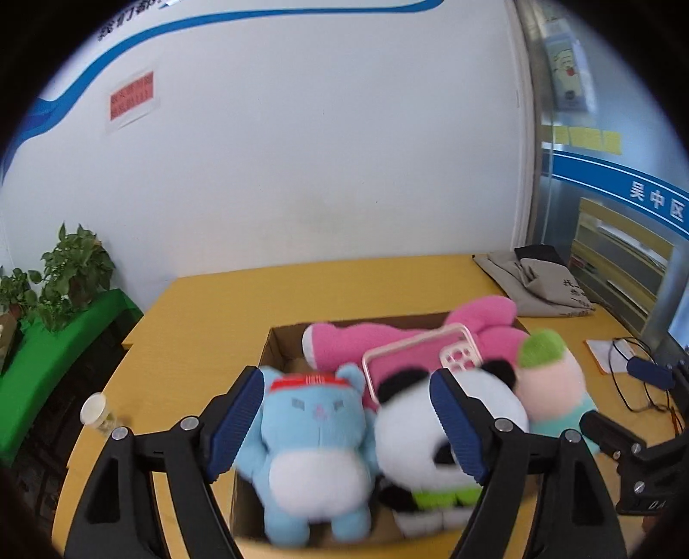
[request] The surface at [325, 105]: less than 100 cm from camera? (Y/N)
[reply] Y.
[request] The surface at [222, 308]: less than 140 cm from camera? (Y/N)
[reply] Y.
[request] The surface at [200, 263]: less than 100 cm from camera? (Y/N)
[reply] Y.
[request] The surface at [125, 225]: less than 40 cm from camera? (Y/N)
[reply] N.
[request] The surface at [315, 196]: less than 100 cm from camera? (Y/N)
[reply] Y.
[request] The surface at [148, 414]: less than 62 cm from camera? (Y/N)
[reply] Y.
